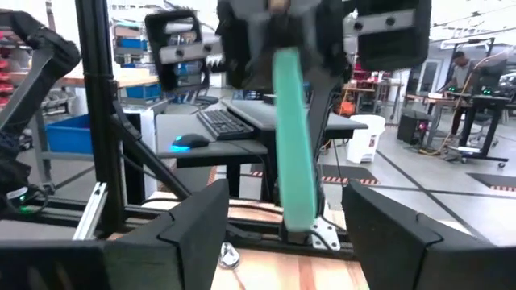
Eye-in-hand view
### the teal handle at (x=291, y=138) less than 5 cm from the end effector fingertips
yep

